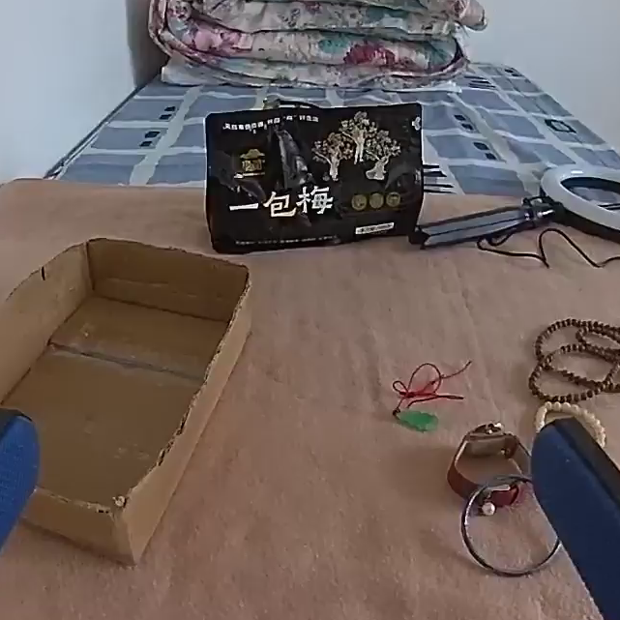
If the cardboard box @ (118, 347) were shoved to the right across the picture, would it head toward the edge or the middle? The middle.
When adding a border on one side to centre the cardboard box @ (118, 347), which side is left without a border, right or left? Right.
